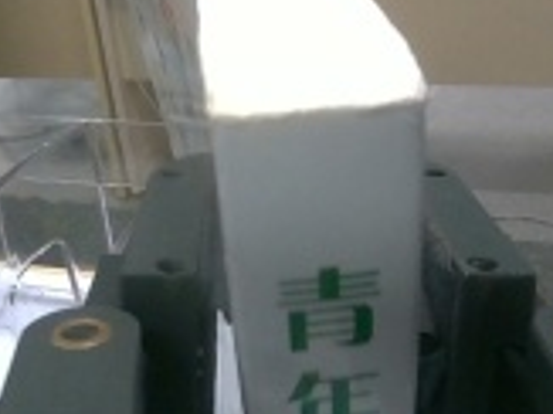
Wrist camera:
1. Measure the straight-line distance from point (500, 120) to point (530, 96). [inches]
7.4 inches
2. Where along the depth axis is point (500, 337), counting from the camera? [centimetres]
7.6 centimetres
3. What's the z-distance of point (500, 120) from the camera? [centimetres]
216.1 centimetres
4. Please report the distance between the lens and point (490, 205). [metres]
1.777 metres
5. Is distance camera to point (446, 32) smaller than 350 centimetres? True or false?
True
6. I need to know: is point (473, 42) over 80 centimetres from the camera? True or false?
True
